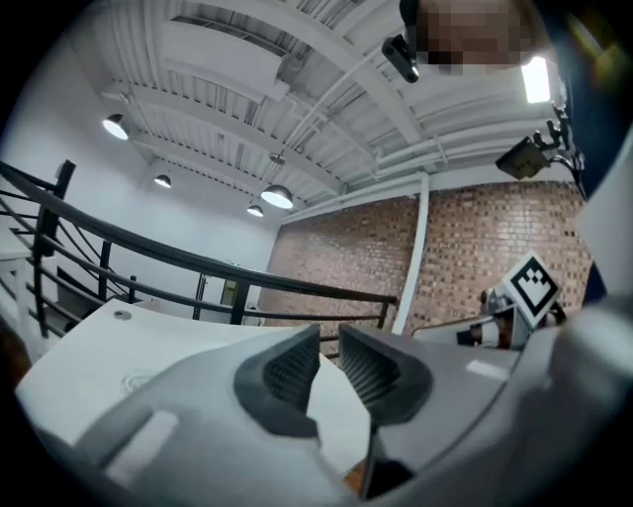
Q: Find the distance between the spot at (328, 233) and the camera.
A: 310 cm
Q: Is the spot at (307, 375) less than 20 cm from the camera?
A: yes
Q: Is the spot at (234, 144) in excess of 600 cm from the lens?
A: no
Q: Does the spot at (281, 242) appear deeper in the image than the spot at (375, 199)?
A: yes
